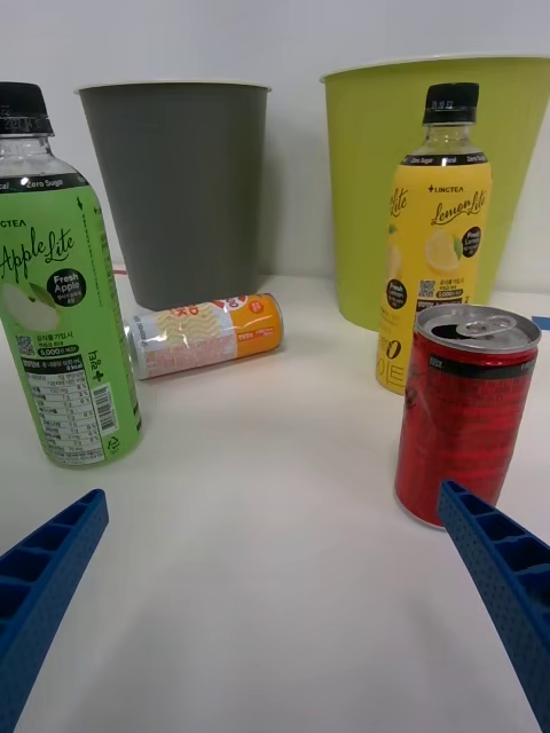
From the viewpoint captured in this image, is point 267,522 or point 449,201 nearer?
point 267,522

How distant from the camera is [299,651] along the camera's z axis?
0.18 metres

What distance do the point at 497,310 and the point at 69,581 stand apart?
0.20m

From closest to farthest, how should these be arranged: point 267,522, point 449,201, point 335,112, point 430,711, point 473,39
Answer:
1. point 430,711
2. point 267,522
3. point 449,201
4. point 335,112
5. point 473,39

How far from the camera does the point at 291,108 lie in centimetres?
53.9

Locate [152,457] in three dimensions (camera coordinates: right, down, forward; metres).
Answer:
(-0.077, 0.058, 0.288)

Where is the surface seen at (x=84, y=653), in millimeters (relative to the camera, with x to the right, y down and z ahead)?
(-76, 115, 179)

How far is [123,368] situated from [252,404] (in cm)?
10.6

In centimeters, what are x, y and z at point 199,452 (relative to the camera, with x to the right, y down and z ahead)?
(-4.8, 5.5, 29.1)

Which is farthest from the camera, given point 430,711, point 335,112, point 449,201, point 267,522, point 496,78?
point 335,112

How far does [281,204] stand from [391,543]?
0.49 metres

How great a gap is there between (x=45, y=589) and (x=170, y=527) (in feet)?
0.47

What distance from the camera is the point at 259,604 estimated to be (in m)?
0.20

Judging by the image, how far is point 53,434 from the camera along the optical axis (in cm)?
26.4

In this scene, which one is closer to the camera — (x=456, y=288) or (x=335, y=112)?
(x=456, y=288)

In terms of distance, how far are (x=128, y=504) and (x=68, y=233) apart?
14.8cm

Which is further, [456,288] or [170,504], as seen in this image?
[456,288]

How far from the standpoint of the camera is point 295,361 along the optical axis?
15.88 inches

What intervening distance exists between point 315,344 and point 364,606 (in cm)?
27.2

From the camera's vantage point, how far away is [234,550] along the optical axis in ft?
0.73

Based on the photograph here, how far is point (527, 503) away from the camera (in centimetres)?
24.4

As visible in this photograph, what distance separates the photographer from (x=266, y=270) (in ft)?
2.15

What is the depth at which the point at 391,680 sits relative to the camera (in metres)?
0.17
